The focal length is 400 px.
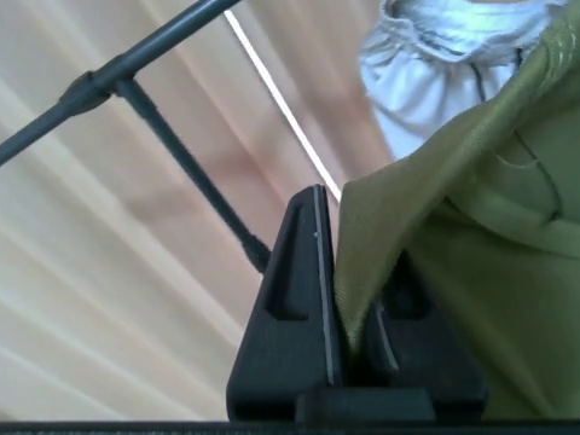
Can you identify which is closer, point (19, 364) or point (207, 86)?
point (207, 86)

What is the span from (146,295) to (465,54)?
0.906 metres

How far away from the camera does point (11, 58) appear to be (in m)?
0.670

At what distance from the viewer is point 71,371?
3.891 ft

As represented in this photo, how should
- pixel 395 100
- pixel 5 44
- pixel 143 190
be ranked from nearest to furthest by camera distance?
pixel 395 100 < pixel 5 44 < pixel 143 190

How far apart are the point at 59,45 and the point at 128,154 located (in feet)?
0.727

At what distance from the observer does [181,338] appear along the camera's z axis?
3.709 ft

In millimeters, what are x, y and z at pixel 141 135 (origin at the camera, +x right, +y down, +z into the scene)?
(-295, -163, 801)

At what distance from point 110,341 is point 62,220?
41.4cm

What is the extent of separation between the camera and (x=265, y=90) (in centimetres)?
71.7

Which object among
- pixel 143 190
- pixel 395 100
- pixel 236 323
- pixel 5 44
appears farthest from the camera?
pixel 236 323

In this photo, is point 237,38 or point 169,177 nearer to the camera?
point 237,38

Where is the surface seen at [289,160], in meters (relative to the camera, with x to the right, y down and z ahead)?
(0.000, -0.118, 0.819)

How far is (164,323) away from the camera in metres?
1.090

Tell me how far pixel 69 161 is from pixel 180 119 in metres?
0.237

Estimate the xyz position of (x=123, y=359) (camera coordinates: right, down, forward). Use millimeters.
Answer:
(-485, 416, 1167)

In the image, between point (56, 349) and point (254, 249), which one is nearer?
point (254, 249)

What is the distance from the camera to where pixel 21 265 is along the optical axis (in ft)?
3.118

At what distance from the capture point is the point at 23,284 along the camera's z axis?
983 mm

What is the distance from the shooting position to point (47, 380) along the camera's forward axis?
1201 millimetres

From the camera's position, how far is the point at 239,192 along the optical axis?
87.5cm

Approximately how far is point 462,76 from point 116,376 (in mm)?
1234

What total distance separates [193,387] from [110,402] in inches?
11.05
